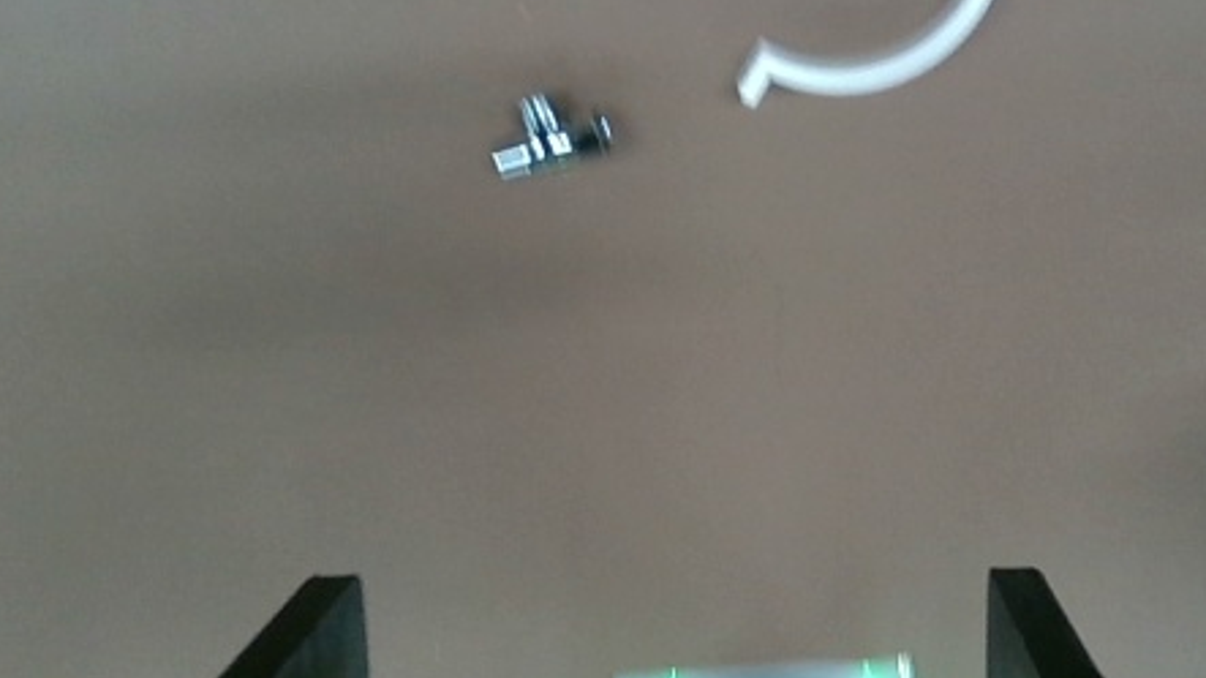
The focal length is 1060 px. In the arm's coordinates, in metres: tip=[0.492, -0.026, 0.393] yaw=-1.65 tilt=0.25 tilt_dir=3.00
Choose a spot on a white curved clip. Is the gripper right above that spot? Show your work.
White curved clip: at (774, 63)
Where the gripper would land: (737, 61)
Offset right in the image: about 0.019 m
Offset up in the image: about 0.001 m
Image right, in the arm's axes = (cos(yaw), sin(yaw)) = (cos(-1.65), sin(-1.65)) = (-0.079, -0.997)
Image up, in the arm's axes = (-sin(yaw), cos(yaw)) = (0.997, -0.079)
Move = offset right * image right + offset up * image up = 0.019 * (-0.079, -0.997) + 0.001 * (0.997, -0.079) = (-0.001, -0.019) m
New position = tip + move = (0.492, -0.026) + (-0.001, -0.019) = (0.491, -0.045) m
Distance to move = sqrt((-0.001)^2 + (-0.019)^2) = 0.019 m
Lined up (within 0.02 m)? 0.019 < 0.02, so yes
